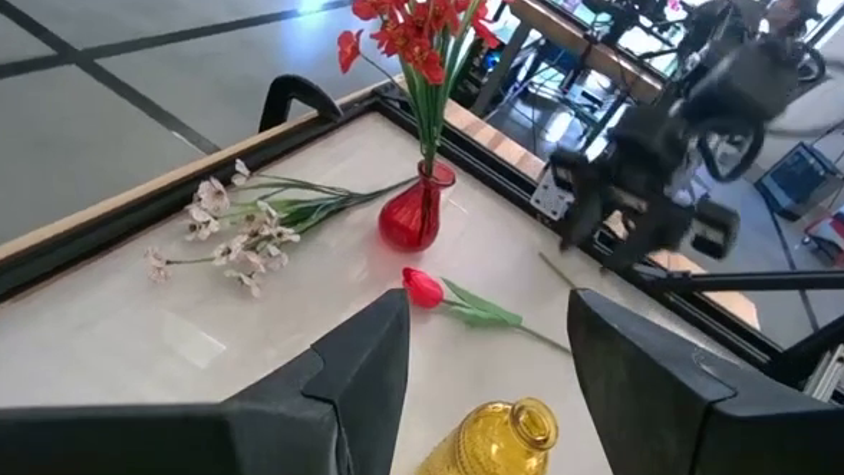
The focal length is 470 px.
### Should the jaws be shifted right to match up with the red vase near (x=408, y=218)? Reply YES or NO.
NO.

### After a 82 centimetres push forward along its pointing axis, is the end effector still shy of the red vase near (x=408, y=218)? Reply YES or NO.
NO.

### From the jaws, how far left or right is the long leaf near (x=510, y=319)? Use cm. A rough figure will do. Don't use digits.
Right six centimetres.

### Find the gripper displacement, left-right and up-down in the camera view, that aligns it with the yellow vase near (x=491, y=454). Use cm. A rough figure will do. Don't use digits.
Right two centimetres / down eighteen centimetres.

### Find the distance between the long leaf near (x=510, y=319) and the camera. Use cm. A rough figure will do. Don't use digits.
Fifty-three centimetres.

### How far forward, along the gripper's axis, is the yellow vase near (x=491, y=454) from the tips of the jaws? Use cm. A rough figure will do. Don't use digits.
Thirteen centimetres.

